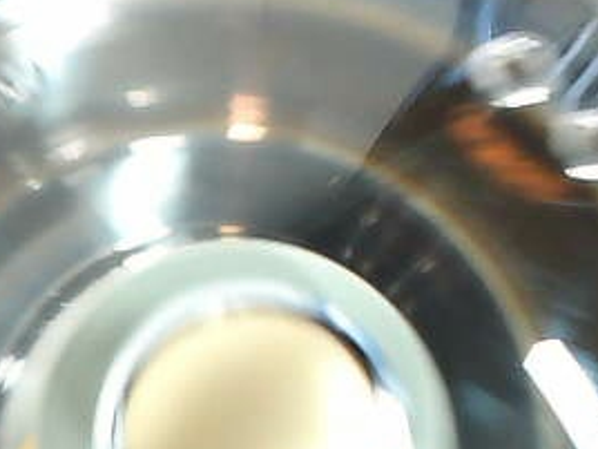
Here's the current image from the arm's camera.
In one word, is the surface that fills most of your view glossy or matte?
Glossy
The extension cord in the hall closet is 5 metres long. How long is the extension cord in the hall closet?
5 metres
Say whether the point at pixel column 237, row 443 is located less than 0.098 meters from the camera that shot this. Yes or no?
no
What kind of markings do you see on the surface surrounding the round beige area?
It has curved bands and bright spots of reflected light.
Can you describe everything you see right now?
I have a blurry close-up of a round object with a beige centre and a pale grey-green rim, near the bottom of my view. Around it is a shiny, dark and silvery surface with bright reflections and curved bands. At the upper right there are some shiny pale shapes and an orange-brown patch, but I can't tell what they are.
